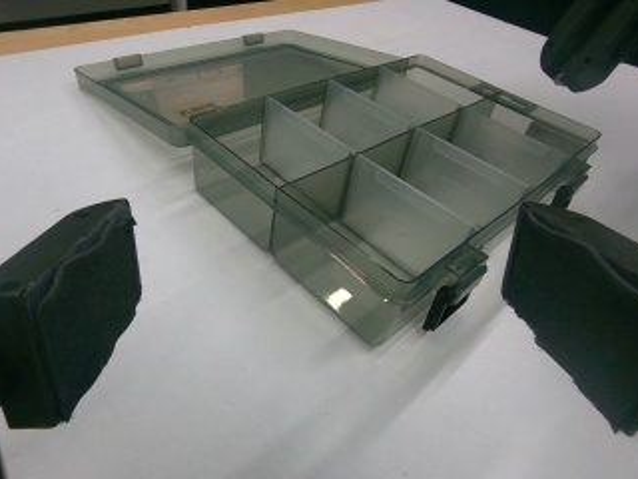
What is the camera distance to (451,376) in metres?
0.172

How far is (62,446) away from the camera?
12.7 centimetres

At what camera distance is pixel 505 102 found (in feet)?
0.942

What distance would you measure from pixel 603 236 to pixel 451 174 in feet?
0.490

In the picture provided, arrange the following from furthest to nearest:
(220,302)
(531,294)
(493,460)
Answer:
(220,302), (493,460), (531,294)

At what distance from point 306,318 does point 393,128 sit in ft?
0.391

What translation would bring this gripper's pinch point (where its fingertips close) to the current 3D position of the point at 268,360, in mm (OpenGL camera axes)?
(-22, -43, -50)

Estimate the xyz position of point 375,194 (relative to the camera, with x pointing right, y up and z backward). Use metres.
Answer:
(0.026, 0.021, -0.200)

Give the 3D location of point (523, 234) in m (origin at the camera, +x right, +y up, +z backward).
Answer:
(0.040, 0.001, -0.088)

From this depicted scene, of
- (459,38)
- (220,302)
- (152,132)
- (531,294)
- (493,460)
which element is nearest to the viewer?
(531,294)

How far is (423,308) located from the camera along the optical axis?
18.7cm

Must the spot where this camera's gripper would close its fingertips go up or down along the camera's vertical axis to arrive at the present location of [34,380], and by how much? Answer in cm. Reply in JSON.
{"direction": "down", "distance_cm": 1.9}

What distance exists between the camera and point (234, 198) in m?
0.201

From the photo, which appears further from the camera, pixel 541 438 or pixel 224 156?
pixel 224 156

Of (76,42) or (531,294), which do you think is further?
(76,42)

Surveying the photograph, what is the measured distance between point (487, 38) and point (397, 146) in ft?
1.365

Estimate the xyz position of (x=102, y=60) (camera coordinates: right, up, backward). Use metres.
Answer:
(-0.167, 0.138, -0.322)

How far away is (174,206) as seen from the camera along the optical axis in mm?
215

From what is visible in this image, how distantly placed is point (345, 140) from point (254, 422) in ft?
0.568

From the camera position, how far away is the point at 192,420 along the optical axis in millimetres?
140

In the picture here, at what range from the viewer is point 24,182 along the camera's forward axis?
210mm

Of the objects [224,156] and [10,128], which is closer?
[224,156]

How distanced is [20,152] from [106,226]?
19.6 centimetres

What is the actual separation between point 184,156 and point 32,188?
3.15 inches

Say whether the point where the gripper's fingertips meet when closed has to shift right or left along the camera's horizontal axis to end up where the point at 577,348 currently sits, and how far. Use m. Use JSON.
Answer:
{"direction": "right", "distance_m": 0.042}

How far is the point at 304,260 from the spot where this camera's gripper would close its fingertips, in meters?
0.071

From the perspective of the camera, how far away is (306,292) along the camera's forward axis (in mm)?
189
